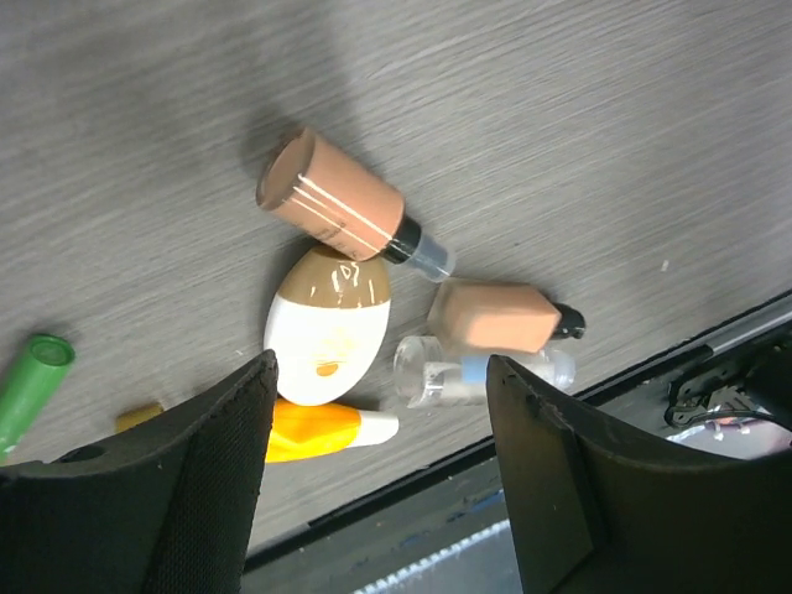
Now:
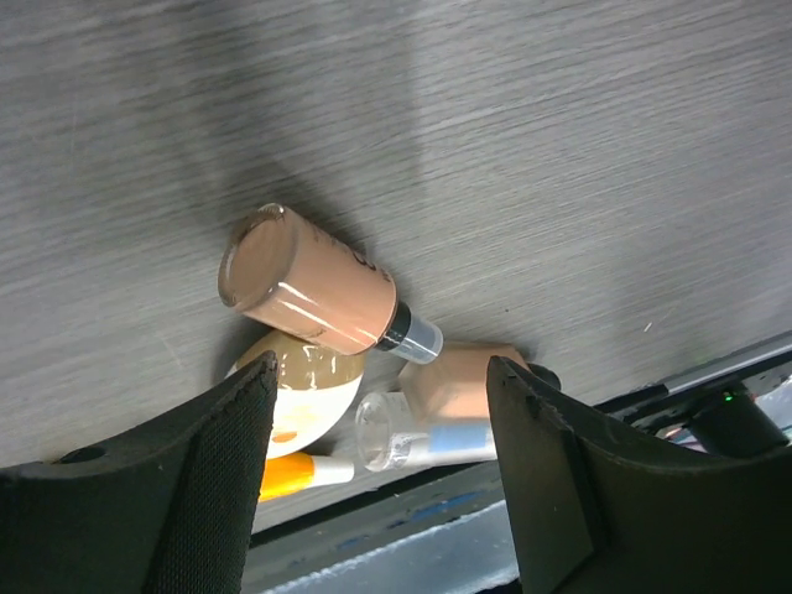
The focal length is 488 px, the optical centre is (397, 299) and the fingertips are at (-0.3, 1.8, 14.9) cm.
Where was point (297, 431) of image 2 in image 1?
[338, 361]
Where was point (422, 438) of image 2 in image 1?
[455, 369]
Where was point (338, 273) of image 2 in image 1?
[348, 172]
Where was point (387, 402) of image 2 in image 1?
[421, 350]
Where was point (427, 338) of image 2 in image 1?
[439, 256]
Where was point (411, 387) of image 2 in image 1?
[439, 326]
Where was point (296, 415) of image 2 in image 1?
[334, 339]
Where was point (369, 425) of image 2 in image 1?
[406, 373]
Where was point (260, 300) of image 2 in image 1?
[286, 193]
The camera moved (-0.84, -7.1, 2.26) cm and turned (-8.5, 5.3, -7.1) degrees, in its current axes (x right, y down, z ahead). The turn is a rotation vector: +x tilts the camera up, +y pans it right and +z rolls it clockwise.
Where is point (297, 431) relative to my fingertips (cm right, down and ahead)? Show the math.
Match in image 1: (338, 361)
Lens distortion: small
Corrected for the turn = (338, 361) rotated by (8.5, -5.3, 7.1) degrees = (289, 278)
Parallax in y = 278 - 431 = -153 px
Pixels from centre = 278 - 299 = -21 px
Depth = (focal length × move down - pixels from centre × move ahead) / parallax = (488 × (-7.1) - (-21) × 2.26) / (-153) = (-3464.8 - (-47.46)) / (-153) = -3417.34 / (-153) = 22.3 cm
Right of the camera = (x - centre x) × depth / focal length = (297 - 397) × 22.3 / 488 = -4.6 cm
Down from the camera = (y - centre y) × depth / focal length = (431 - 299) × 22.3 / 488 = 6.0 cm
From the fingertips = (right, down, depth) - fingertips = (-4.6, 6.0, 22.3) - (-0.3, 1.8, 14.9) = (-4.3, 4.2, 7.4) cm
If I closed now, would that point be between the fingertips? no
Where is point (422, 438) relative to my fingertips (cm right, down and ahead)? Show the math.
Match in image 1: (455, 369)
Lens distortion: small
Corrected for the turn = (455, 369) rotated by (8.5, -5.3, 7.1) degrees = (405, 300)
Parallax in y = 300 - 438 = -138 px
Pixels from centre = 300 - 299 = 1 px
Depth = (focal length × move down - pixels from centre × move ahead) / parallax = (488 × (-7.1) - 1 × 2.26) / (-138) = (-3464.8 - 2.26) / (-138) = -3467.06 / (-138) = 25.1 cm
Right of the camera = (x - centre x) × depth / focal length = (422 - 397) × 25.1 / 488 = 1.3 cm
Down from the camera = (y - centre y) × depth / focal length = (438 - 299) × 25.1 / 488 = 7.1 cm
From the fingertips = (right, down, depth) - fingertips = (1.3, 7.1, 25.1) - (-0.3, 1.8, 14.9) = (1.6, 5.3, 10.2) cm
If I closed now, would that point be between the fingertips? no
